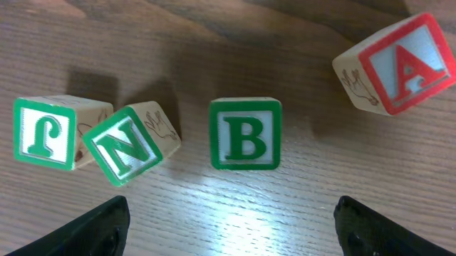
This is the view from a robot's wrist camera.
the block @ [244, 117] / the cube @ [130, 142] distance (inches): 2.0
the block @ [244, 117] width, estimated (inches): 1.2
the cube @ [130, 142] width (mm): 39
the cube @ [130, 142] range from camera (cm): 10.3
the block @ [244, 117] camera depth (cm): 9.6
